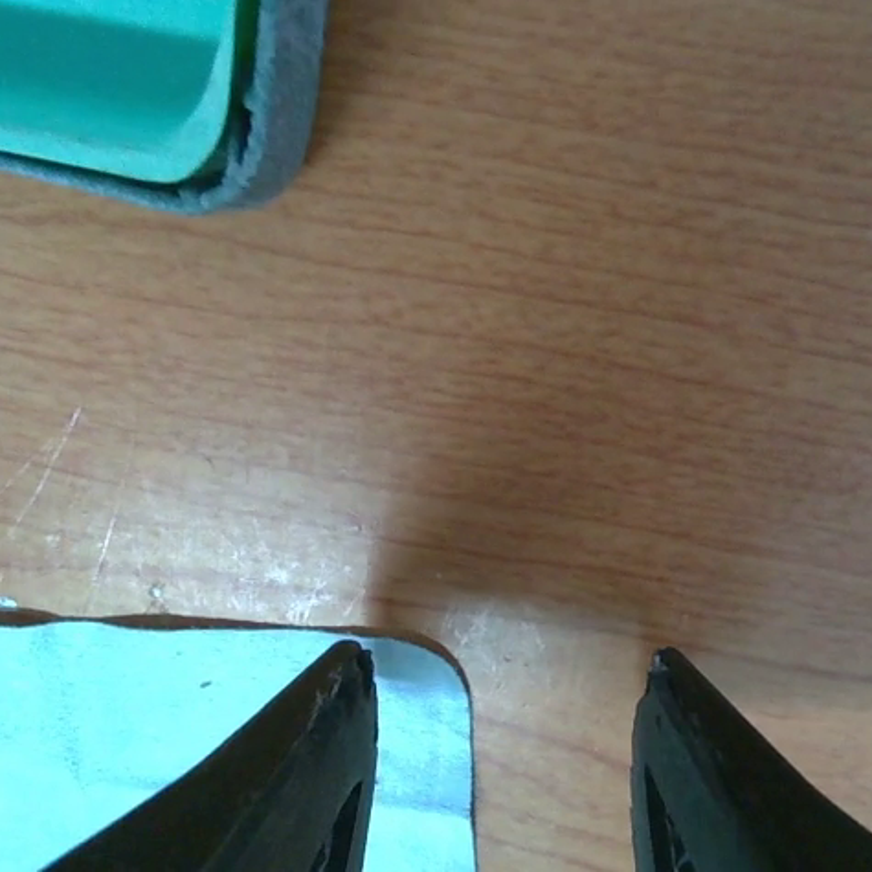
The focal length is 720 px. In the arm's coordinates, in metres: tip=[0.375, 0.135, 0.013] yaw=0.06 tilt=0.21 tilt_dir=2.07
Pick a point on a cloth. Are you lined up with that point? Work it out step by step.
Cloth: pixel (52, 726)
Going straight down, the gripper lands at: (512, 656)
Error right in the image ≈ -0.071 m
Error up in the image ≈ -0.017 m
Image right, in the arm's axes = (cos(yaw), sin(yaw)) = (cos(0.06), sin(0.06)) = (0.998, 0.060)
Image up, in the arm's axes = (-sin(yaw), cos(yaw)) = (-0.060, 0.998)
Move = error right × image right + error up × image up = -0.071 × (0.998, 0.060) + (-0.017) × (-0.060, 0.998) = (-0.070, -0.021) m
Goal = tip + move = (0.375, 0.135) + (-0.070, -0.021) = (0.305, 0.114) m
Distance to move = √((-0.070)² + (-0.021)²) = 0.073 m
Lined up (within 0.02 m)? 0.073 ≥ 0.02, so no
